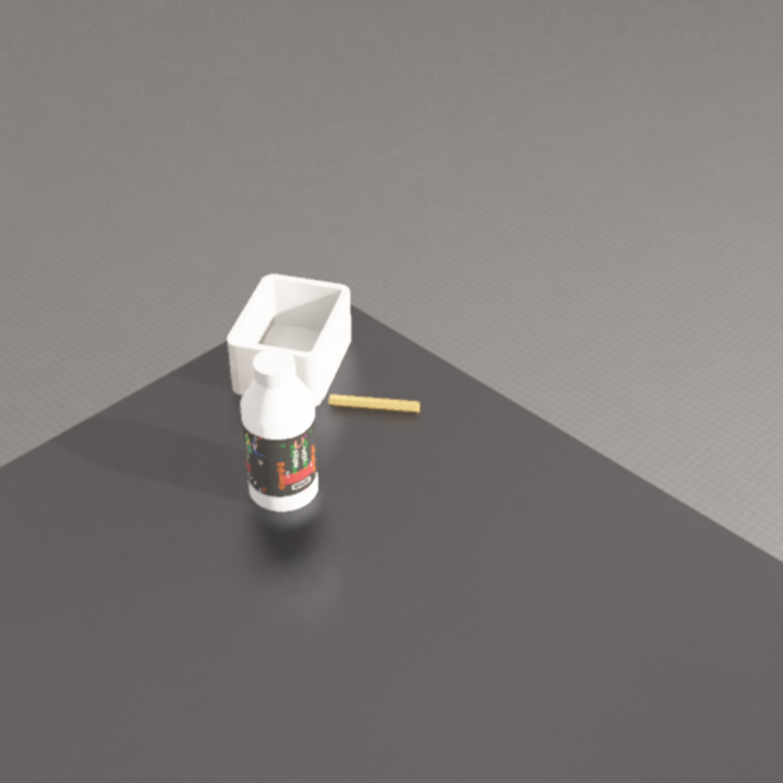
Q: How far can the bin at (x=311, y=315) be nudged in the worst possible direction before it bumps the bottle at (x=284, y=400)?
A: 7.2 centimeters
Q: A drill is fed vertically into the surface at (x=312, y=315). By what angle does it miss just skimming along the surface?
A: 0 degrees
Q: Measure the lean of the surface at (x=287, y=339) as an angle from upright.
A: 90 degrees
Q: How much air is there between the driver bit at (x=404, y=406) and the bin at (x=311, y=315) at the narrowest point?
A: 0.8 centimeters
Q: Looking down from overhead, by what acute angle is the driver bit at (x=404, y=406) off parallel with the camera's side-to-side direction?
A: 7 degrees
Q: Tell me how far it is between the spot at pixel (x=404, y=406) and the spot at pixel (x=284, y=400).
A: 17.1 centimeters
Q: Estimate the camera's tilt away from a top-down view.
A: 50 degrees
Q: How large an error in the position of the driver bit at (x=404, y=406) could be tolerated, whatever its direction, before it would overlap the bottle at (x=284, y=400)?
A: 7.5 centimeters
